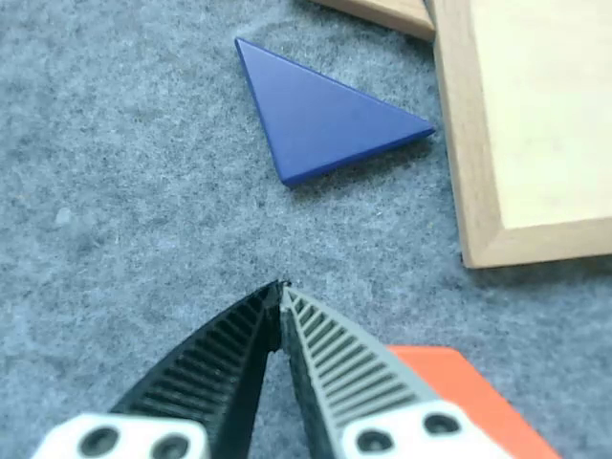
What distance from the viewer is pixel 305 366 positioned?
0.302ft

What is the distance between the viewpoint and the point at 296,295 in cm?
11.6

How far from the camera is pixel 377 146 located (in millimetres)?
122

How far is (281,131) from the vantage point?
12.6 cm

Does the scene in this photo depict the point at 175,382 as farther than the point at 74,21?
No

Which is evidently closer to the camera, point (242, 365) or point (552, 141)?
point (242, 365)

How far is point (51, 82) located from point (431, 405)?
0.496 ft

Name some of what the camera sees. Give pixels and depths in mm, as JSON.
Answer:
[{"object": "blue triangle", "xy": [325, 119], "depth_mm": 124}]

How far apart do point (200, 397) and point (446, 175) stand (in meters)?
0.091

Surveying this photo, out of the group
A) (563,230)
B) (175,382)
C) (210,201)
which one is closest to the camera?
(175,382)

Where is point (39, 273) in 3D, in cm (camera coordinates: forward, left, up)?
(14.2, 8.7, -1.5)

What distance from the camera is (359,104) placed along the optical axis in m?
0.123

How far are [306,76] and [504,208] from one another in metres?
0.067

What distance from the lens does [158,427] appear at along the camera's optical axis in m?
0.070

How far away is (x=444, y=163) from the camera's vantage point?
0.129 metres

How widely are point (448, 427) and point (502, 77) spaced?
0.314ft

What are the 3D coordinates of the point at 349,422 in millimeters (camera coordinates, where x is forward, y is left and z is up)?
(76, -8, -34)

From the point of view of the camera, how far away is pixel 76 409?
138mm
